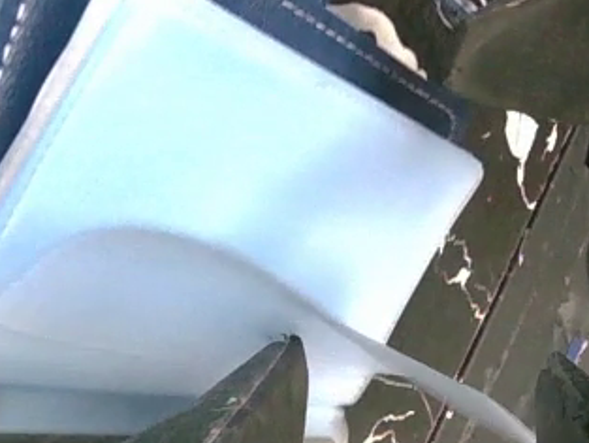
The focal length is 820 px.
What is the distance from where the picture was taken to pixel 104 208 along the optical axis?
11.9cm

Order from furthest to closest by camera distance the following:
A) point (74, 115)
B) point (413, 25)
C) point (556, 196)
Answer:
point (556, 196), point (413, 25), point (74, 115)

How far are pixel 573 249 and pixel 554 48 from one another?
15.5 centimetres

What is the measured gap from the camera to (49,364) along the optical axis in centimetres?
12.8

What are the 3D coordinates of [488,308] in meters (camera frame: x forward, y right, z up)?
(0.240, 0.059, -0.026)

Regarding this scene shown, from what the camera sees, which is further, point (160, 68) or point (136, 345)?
point (136, 345)

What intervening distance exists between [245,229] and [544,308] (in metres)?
0.16

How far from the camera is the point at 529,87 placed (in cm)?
13.8

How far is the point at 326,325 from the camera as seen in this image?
161 mm

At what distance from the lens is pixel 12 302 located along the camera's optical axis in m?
0.12

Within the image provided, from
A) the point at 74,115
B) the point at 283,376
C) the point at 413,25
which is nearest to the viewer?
the point at 74,115

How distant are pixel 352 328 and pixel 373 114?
4.9 cm

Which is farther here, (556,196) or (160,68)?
(556,196)

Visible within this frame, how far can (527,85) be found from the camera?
0.14 m

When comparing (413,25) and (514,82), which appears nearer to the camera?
(514,82)

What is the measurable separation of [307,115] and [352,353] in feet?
0.19

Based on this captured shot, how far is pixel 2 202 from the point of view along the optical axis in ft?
0.36

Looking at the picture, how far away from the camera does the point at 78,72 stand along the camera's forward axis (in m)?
0.11

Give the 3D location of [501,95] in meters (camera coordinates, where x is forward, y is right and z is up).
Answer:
(0.139, 0.036, 0.022)

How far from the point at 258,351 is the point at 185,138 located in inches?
1.77

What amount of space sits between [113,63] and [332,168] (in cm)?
4.5

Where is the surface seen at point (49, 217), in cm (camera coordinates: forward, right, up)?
(11.5, -3.2, 0.0)

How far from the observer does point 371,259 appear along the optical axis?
0.16 m
